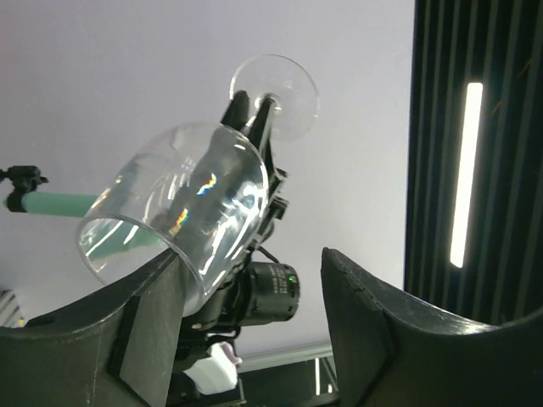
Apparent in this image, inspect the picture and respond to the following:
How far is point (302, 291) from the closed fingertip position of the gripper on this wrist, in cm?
79.4

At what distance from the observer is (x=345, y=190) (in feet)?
2.808

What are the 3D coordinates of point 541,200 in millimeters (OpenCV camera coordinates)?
(1285, -14, 1771)

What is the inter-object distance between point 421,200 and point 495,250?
698 mm

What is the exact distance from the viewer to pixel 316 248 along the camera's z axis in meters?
0.887

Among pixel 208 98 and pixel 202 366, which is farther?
pixel 208 98

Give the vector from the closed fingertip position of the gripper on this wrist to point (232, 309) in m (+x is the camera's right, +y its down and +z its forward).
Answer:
(-0.029, 0.079, 0.188)

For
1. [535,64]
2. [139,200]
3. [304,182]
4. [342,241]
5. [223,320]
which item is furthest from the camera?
[535,64]

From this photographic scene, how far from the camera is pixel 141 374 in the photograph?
86 millimetres

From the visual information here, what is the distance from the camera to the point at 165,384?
0.351 ft

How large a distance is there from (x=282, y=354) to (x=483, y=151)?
1.824m

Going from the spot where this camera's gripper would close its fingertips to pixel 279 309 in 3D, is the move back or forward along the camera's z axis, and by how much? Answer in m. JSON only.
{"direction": "forward", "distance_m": 0.193}

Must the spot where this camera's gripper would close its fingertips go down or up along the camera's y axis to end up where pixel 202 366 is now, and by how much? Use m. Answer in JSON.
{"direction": "down", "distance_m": 0.196}

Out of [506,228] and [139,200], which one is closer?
[139,200]

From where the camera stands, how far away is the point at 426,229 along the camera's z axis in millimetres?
2765

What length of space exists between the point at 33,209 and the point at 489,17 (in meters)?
2.308

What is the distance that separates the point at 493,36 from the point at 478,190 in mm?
837

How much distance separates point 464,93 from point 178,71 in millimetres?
2061

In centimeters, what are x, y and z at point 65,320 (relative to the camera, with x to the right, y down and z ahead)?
(-4.0, 2.3, 6.9)

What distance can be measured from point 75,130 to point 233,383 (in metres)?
0.547

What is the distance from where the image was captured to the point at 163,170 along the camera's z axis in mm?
144

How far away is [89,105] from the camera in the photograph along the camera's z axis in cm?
69.0

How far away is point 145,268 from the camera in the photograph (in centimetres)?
11.0

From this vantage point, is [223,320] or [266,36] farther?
[266,36]

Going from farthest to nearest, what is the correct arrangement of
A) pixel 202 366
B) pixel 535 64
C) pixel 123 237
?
pixel 535 64, pixel 202 366, pixel 123 237

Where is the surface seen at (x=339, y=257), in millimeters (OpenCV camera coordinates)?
(23, 18, 124)

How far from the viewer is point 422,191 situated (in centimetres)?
273.2
